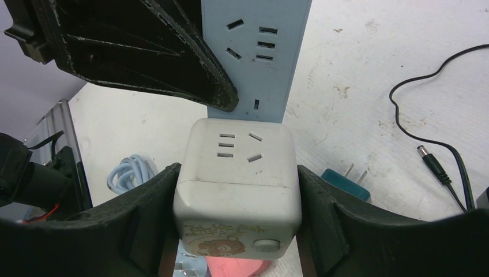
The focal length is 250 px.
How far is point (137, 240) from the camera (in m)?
0.077
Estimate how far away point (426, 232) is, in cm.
4.2
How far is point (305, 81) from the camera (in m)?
0.305
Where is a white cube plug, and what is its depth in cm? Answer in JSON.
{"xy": [238, 213], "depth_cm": 10.1}
